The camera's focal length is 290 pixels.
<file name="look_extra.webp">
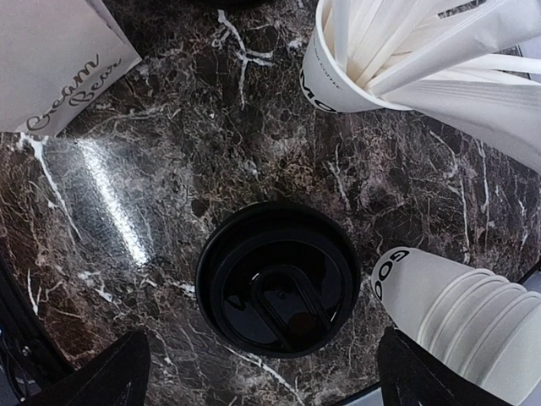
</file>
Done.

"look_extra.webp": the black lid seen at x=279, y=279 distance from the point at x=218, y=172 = 13cm.
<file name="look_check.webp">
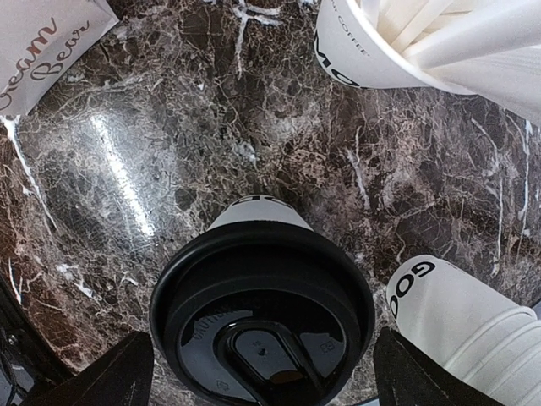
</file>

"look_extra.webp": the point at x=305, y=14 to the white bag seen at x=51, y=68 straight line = 22cm.
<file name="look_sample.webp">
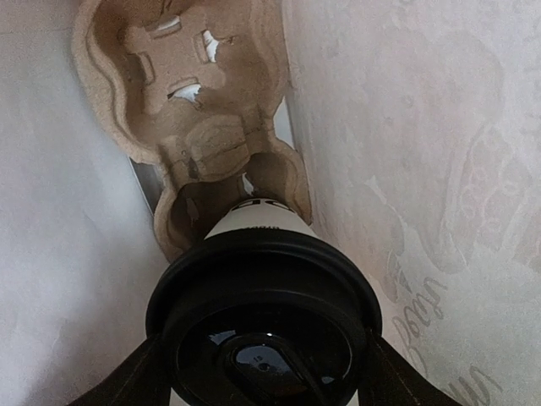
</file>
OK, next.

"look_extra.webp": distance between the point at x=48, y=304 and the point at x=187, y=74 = 28cm.
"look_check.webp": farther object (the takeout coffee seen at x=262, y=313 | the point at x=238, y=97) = The point at x=238, y=97.
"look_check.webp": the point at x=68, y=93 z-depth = 18cm.
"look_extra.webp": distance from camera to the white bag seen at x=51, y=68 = 14cm.
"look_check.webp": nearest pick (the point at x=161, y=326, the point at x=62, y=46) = The point at x=161, y=326.
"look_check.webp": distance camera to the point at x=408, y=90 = 18cm.
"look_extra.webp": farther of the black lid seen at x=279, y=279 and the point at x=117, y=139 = The point at x=117, y=139.
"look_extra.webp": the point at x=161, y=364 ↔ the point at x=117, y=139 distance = 24cm.
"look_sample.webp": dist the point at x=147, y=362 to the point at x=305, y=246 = 6cm.
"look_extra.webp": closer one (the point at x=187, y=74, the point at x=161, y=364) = The point at x=187, y=74.
